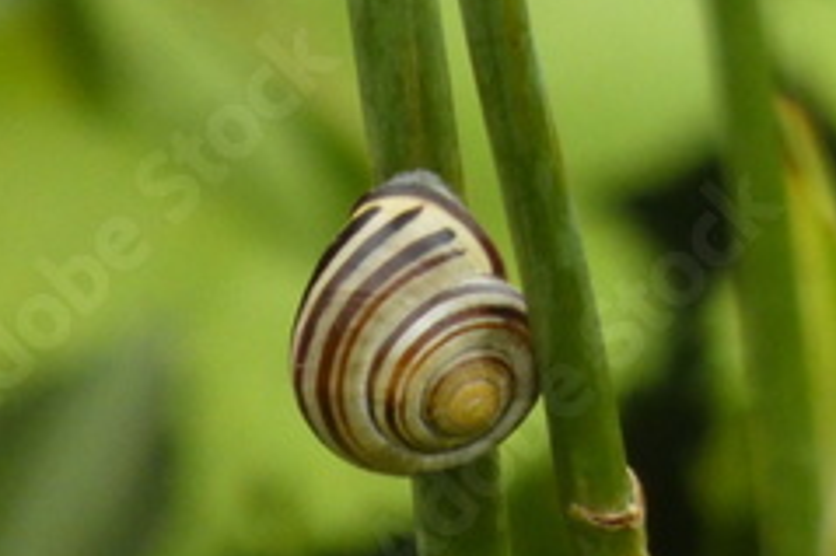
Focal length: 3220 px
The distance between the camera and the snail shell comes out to 24 cm.
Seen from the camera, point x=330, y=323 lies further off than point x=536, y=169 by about 4 cm.
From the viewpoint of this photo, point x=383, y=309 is 24 cm away.
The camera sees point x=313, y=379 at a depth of 24 cm.
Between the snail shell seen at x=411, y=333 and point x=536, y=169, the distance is 4 cm.
